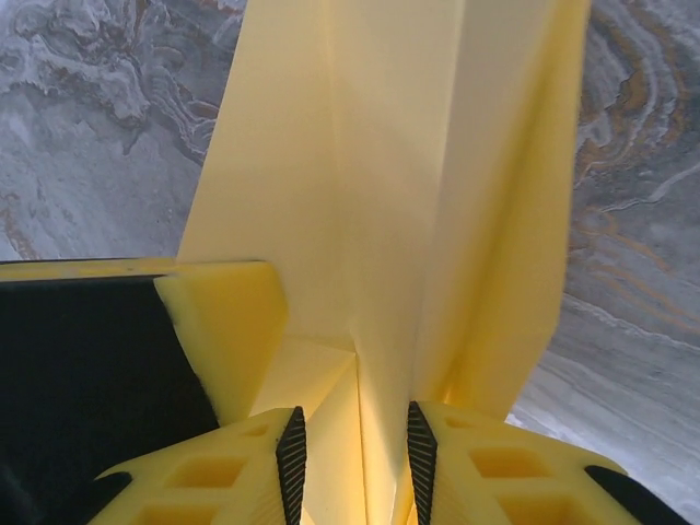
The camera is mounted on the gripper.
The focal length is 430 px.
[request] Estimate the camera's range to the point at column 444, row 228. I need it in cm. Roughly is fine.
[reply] It's roughly 11 cm from the lens.
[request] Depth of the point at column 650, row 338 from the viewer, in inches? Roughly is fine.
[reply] The camera is 4 in from the point at column 650, row 338.
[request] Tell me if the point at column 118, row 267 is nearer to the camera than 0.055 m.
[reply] No.
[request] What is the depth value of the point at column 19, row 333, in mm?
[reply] Depth: 63 mm.
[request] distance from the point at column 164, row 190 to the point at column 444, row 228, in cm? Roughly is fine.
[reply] Approximately 11 cm.
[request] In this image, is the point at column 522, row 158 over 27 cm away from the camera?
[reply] No.
